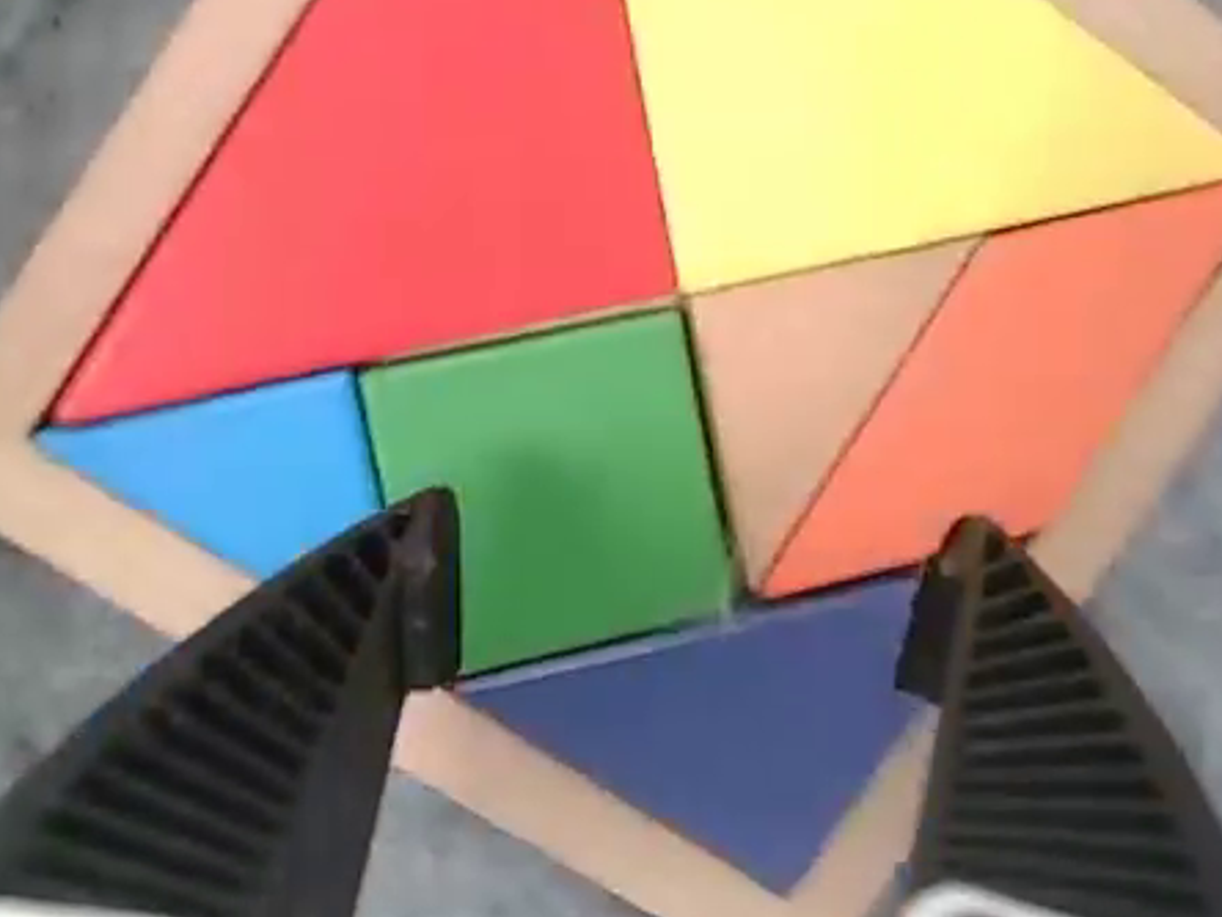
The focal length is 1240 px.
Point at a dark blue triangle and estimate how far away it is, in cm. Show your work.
Position in the image: (744, 733)
Edges: (686, 631), (749, 876)
Size in the image = sqrt((749 - 686)^2 + (876 - 631)^2) = 253 px
True size ≈ 3.1 cm
Depth = focal length * true size / size in the image = 1240 * 3.1 / 253 = 15.2 cm
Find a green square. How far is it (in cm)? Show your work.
Position in the image: (549, 469)
Edges: (516, 340), (586, 646)
Size in the image = sqrt((586 - 516)^2 + (646 - 340)^2) = 314 px
True size ≈ 3.6 cm
Depth = focal length * true size / size in the image = 1240 * 3.6 / 314 = 14.2 cm
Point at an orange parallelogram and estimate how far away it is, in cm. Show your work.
Position in the image: (1044, 364)
Edges: (926, 327), (1099, 444)
Size in the image = sqrt((1099 - 926)^2 + (444 - 327)^2) = 209 px
True size ≈ 2.5 cm
Depth = focal length * true size / size in the image = 1240 * 2.5 / 209 = 14.8 cm
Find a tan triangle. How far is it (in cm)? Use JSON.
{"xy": [810, 403], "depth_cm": 14.1}
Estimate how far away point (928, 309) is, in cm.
14.1
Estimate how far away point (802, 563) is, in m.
0.143
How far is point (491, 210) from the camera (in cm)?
13.8
